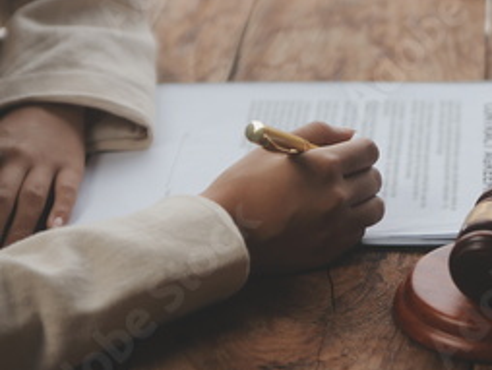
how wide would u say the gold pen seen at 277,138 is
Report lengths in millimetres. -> roughly 12 millimetres
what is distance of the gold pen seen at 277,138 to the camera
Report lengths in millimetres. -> roughly 1115 millimetres
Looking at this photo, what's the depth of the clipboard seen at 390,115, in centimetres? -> roughly 125.8 centimetres
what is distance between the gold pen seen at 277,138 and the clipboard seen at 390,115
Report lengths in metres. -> roughly 0.159 metres
